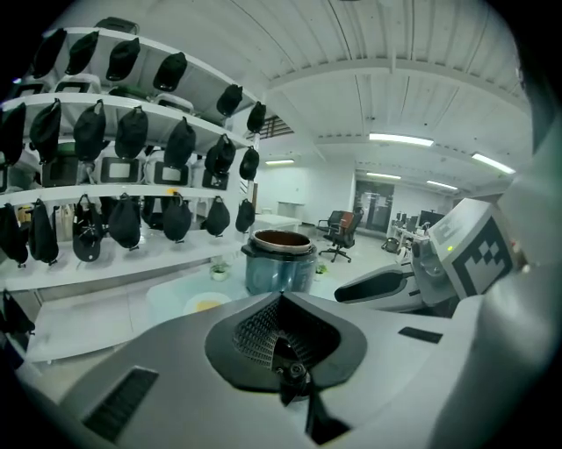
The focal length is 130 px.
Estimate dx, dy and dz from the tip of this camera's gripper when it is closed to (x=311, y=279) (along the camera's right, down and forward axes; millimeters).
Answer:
(99, 123, 315)

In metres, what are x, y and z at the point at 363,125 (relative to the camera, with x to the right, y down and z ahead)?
(1.782, -2.170, 2.147)

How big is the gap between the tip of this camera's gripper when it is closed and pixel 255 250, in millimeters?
285

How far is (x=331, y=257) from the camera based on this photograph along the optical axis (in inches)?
106.80

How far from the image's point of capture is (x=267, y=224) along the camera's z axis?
151.7 centimetres

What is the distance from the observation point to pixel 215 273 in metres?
0.485

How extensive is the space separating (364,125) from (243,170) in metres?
2.942

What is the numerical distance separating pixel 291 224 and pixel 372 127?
108.12 inches

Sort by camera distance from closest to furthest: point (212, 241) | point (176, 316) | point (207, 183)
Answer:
1. point (176, 316)
2. point (207, 183)
3. point (212, 241)

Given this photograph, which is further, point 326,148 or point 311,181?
point 311,181

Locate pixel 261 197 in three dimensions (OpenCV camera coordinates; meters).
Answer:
(-0.715, -1.151, 5.084)

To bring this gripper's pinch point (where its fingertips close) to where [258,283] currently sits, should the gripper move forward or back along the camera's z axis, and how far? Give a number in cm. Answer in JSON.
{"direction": "forward", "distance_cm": 29.7}

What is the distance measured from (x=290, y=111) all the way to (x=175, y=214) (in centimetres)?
271.1

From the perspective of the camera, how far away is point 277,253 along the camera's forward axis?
14.52 inches

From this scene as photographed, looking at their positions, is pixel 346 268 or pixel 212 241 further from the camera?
pixel 346 268

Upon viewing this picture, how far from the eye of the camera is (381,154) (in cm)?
307.8

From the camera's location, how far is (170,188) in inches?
22.36

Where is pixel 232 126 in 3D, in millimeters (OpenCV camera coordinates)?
(-513, -1095, 1196)

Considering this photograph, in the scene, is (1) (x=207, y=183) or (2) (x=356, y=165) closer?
(1) (x=207, y=183)

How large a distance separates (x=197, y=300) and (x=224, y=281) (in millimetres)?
147

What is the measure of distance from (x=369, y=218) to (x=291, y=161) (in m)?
3.570

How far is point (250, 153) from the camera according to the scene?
879mm

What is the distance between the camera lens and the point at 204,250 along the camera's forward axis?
2.786 feet

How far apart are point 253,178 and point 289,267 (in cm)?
83.8

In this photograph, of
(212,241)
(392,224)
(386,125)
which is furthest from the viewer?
(392,224)

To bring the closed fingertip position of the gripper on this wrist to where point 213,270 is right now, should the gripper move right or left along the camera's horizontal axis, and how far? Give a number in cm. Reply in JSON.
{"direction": "left", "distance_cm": 27.0}

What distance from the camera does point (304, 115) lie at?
2274mm
